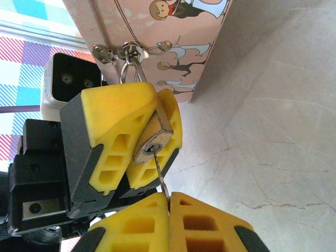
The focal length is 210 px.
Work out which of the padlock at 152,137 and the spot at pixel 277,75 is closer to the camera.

The padlock at 152,137

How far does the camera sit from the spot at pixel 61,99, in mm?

161 mm

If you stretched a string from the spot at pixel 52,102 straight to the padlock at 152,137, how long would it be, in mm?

102 mm

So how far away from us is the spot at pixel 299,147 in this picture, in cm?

12.7 cm

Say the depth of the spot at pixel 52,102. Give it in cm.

15.9 cm

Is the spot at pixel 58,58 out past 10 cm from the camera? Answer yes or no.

Yes

